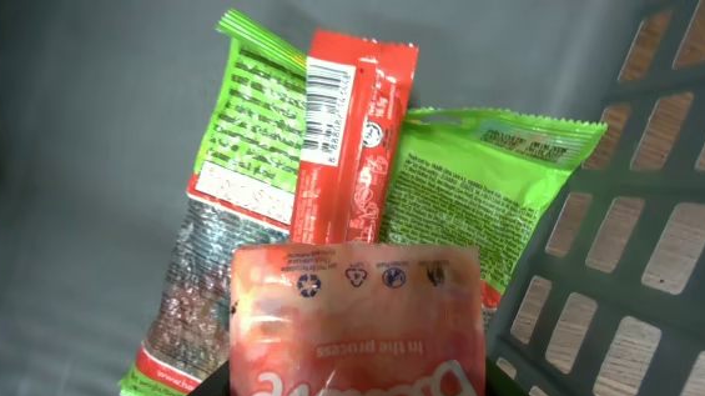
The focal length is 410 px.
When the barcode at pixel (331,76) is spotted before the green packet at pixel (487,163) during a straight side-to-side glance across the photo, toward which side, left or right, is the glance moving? right
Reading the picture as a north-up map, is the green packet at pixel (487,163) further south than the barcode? yes
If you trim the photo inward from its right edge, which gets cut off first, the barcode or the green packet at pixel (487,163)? the green packet
